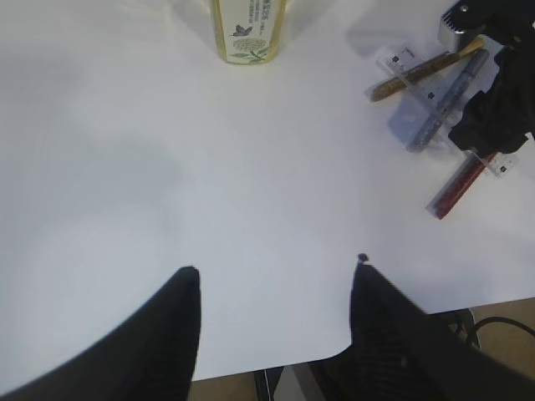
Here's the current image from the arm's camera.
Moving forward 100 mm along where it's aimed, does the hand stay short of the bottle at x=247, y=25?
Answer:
Yes
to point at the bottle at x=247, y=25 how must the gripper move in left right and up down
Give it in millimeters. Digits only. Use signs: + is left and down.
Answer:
20, -75
